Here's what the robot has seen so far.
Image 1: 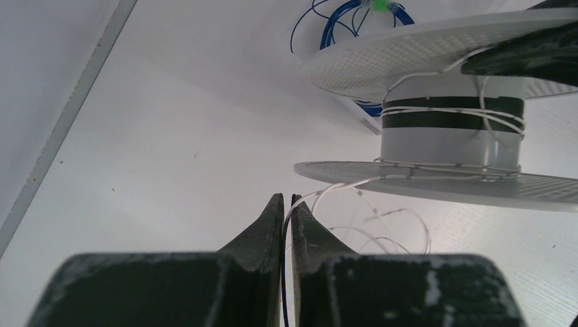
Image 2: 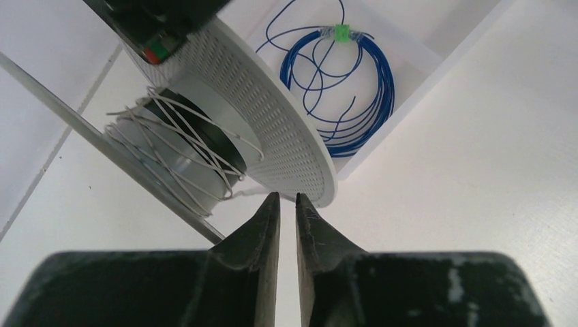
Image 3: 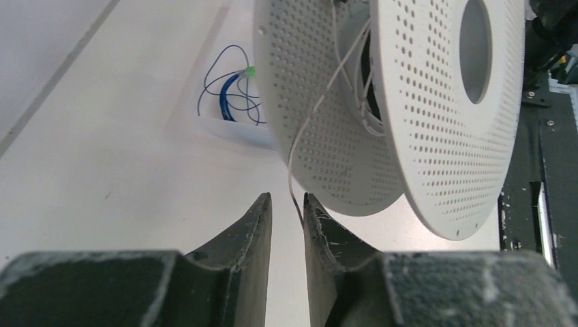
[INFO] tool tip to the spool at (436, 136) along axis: 0.5 centimeters
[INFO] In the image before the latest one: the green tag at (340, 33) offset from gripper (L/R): 5.8 centimeters to the right
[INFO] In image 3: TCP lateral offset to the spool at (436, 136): 6.3 centimeters to the right
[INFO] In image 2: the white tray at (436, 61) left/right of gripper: right
